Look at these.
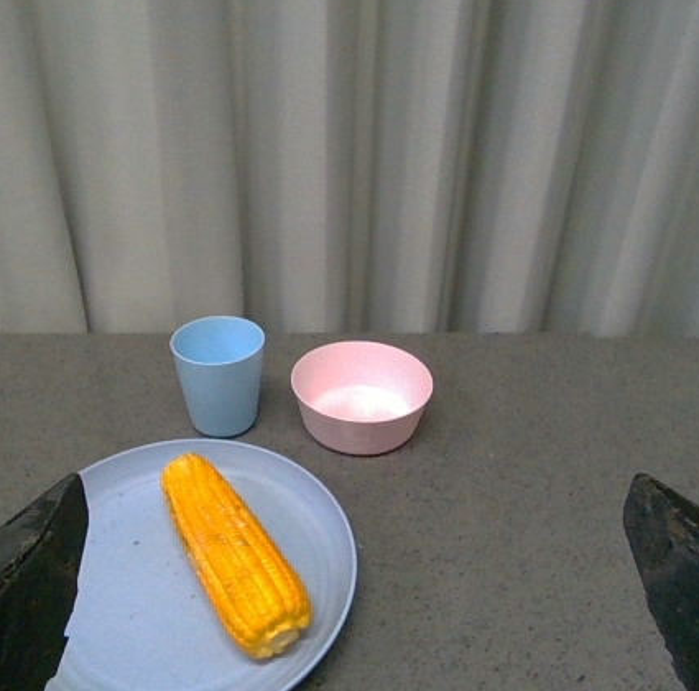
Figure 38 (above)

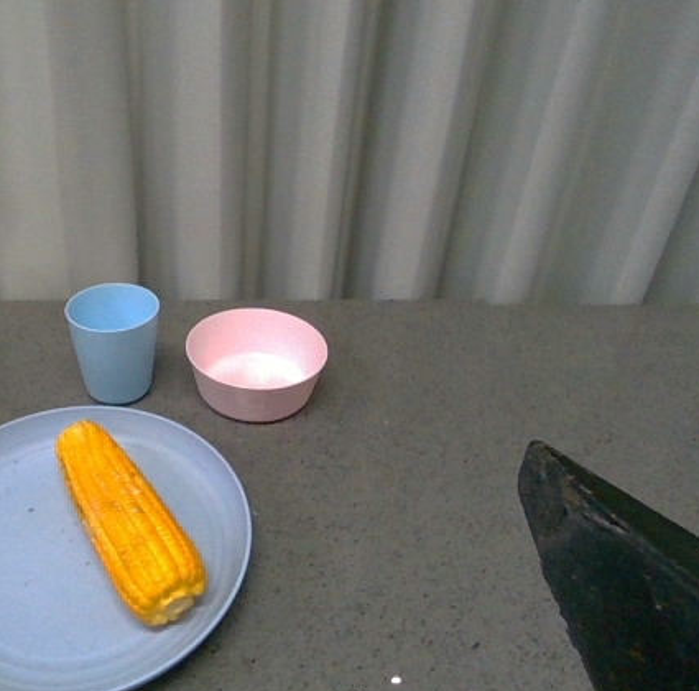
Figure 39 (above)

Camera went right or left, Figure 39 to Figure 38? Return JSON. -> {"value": "left"}
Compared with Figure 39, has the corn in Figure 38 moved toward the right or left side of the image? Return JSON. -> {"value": "right"}
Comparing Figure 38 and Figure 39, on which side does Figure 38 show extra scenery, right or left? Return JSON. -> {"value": "left"}
